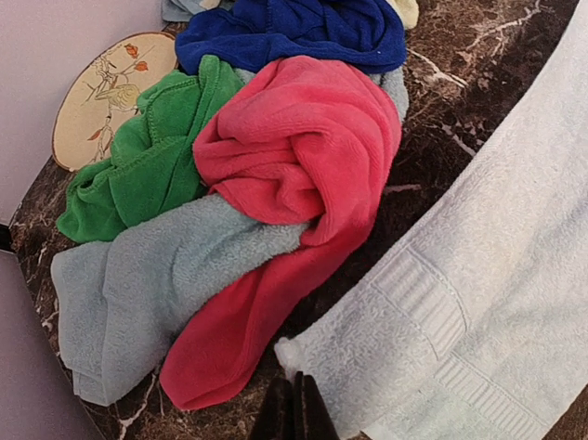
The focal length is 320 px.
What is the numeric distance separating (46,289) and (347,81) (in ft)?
1.23

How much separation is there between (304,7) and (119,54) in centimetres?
26.1

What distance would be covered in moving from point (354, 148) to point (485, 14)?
275 mm

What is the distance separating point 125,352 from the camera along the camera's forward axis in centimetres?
20.5

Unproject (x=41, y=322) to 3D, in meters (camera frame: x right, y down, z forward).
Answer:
(-0.295, 0.121, 0.277)

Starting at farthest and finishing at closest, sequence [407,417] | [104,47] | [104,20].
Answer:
1. [104,47]
2. [104,20]
3. [407,417]

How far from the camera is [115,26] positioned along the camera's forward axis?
0.33 metres

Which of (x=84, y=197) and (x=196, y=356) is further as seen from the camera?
(x=84, y=197)

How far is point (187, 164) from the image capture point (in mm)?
221

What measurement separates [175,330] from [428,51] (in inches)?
12.73

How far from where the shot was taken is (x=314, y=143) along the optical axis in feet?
0.51

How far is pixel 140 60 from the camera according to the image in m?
0.33

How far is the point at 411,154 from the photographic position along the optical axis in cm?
23.2

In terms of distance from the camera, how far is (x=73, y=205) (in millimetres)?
281

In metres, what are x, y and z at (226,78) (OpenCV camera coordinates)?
(-0.054, -0.113, 0.234)

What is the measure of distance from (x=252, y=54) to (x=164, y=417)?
1.074ft

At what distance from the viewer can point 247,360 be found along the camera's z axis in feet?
0.64

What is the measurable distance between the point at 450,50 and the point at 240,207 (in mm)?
246

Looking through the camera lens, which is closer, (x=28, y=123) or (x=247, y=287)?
(x=247, y=287)

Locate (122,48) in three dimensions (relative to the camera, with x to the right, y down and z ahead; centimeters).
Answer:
(-22.5, -22.6, 33.5)

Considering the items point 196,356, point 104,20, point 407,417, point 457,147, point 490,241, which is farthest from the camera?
point 104,20

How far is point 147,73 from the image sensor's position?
317 millimetres

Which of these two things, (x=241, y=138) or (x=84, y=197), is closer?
(x=241, y=138)
